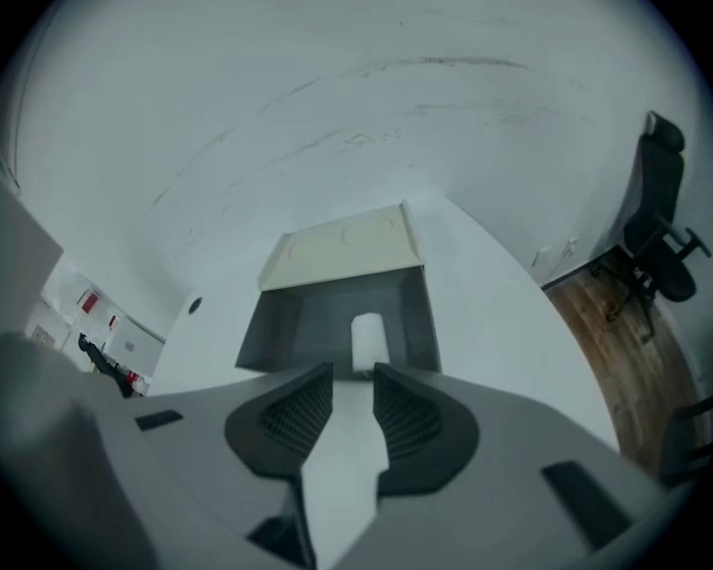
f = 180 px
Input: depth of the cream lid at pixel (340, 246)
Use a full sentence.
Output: Along the camera's viewing axis, the cream lid at pixel (340, 246) is 229 millimetres out.
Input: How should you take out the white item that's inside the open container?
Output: Close your fingers gently around its sides and lift it straight up, clear of the container walls.
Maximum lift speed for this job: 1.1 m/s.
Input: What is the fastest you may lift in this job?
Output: 1.1 m/s
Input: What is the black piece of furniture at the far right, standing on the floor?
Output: An office chair
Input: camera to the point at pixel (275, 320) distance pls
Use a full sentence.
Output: The image puts the point at pixel (275, 320) at a depth of 235 millimetres.
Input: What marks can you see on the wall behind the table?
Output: Dark scuffs and streaks
